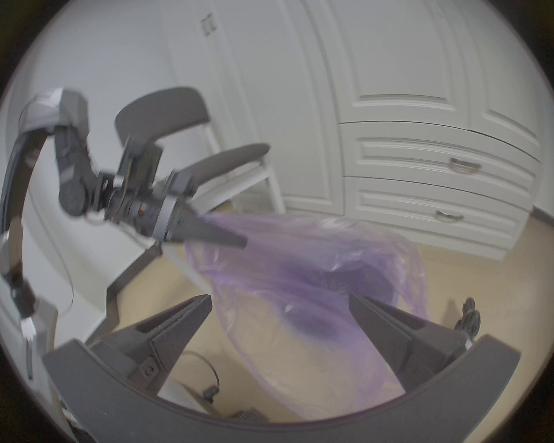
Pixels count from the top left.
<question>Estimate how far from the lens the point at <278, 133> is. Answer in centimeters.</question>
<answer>52.6</answer>
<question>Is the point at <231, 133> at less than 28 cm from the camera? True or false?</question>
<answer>False</answer>
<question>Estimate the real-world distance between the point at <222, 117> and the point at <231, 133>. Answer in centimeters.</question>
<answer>9.0</answer>
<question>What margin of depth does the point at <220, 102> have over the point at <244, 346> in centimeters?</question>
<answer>19.0</answer>
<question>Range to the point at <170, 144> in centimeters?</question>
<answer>68.2</answer>
